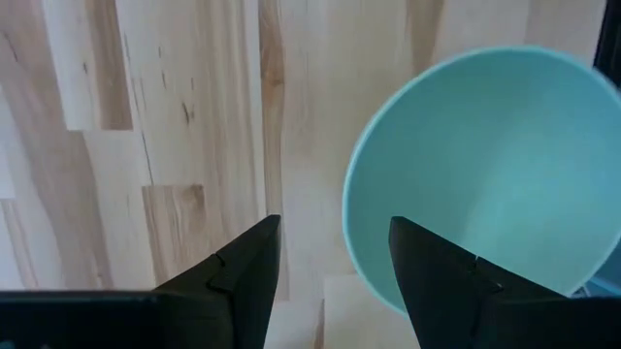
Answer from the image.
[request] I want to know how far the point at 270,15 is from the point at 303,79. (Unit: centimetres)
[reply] 4.4 cm.
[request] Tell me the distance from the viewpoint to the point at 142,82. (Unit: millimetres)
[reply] 208 mm.
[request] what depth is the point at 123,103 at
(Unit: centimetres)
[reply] 21.0 cm.
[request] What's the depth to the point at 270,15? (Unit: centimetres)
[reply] 20.1 cm.
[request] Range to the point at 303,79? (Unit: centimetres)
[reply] 21.2 cm.
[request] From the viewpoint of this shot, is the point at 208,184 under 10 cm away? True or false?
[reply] False.
